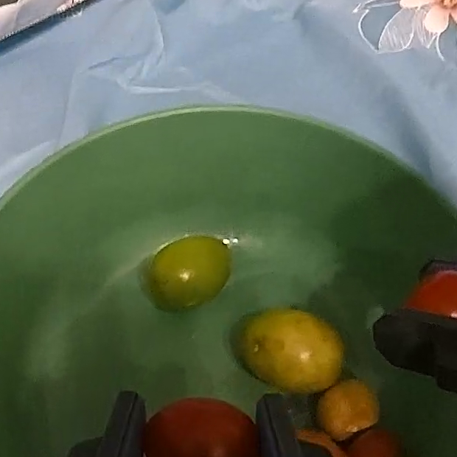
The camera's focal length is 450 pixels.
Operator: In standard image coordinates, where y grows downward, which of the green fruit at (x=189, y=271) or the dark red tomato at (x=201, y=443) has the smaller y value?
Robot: The green fruit
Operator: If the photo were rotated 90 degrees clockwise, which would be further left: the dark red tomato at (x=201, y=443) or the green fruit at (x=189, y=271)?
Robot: The dark red tomato
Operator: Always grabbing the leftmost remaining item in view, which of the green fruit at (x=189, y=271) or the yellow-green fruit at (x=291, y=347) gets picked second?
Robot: The yellow-green fruit
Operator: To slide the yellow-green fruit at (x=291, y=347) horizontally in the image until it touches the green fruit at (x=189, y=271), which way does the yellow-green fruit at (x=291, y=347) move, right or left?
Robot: Left
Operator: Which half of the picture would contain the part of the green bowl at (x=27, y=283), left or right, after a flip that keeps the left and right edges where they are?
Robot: Left
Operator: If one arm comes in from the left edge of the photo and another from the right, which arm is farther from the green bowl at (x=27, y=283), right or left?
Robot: Right
